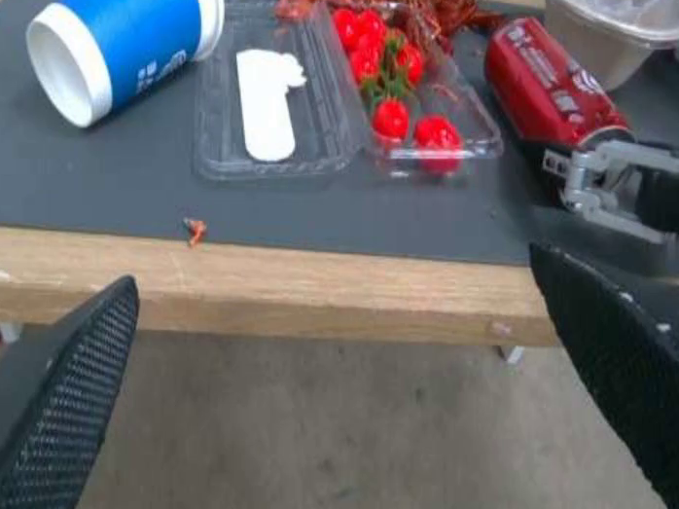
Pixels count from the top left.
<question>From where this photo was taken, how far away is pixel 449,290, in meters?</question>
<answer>about 0.278 m</answer>
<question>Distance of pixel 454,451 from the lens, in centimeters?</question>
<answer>about 108.8 cm</answer>
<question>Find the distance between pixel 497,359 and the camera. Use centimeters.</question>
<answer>about 130.3 cm</answer>
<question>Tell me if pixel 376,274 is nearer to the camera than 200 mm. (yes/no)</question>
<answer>no</answer>
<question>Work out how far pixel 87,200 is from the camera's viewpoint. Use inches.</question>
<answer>about 10.2 in</answer>
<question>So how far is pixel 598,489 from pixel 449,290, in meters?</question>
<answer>about 1.071 m</answer>
